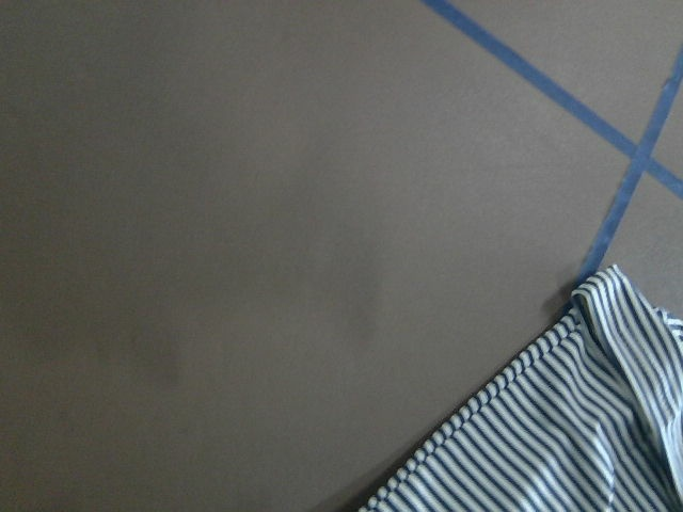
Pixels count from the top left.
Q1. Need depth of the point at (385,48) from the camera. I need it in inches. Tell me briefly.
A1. Estimated at 10.2 in.

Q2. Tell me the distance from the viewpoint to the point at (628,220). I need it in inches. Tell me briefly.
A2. Somewhere near 11.3 in.

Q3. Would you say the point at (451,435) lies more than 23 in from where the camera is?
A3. no

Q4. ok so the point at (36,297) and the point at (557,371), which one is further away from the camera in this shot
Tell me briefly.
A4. The point at (557,371) is more distant.

